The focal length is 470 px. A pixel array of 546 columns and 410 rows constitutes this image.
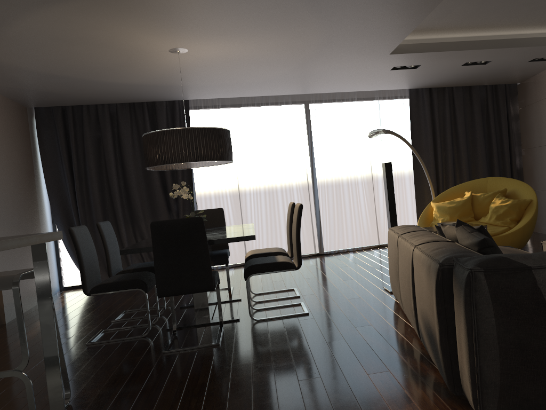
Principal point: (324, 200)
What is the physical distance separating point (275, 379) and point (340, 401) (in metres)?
0.52

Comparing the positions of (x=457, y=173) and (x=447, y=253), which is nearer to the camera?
(x=447, y=253)

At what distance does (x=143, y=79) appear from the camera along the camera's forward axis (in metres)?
5.32

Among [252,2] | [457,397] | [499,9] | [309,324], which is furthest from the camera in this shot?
[499,9]

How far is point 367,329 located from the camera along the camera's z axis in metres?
3.50

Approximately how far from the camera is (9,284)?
2317 mm

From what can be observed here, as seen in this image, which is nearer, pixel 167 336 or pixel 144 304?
pixel 167 336

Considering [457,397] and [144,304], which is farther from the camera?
[144,304]

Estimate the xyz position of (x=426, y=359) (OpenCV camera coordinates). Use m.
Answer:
(0.61, 0.95, 2.82)

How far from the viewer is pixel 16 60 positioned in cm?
423

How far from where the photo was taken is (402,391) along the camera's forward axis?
7.95 feet

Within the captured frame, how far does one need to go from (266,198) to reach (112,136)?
237 cm

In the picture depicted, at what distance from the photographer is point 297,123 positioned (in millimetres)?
7446

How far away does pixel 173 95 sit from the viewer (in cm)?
626

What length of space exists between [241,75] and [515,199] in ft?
12.2

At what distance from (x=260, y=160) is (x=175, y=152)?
327cm

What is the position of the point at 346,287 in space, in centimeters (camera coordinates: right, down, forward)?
(24, 93, 501)

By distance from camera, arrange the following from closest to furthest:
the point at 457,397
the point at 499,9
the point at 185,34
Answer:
the point at 457,397 → the point at 185,34 → the point at 499,9

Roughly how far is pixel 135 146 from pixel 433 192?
437 centimetres

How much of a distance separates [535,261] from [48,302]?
2.26m

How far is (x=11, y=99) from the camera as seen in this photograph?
5593 millimetres

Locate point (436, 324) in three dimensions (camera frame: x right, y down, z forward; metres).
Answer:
(0.56, 0.62, 2.34)

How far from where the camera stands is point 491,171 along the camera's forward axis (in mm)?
8017
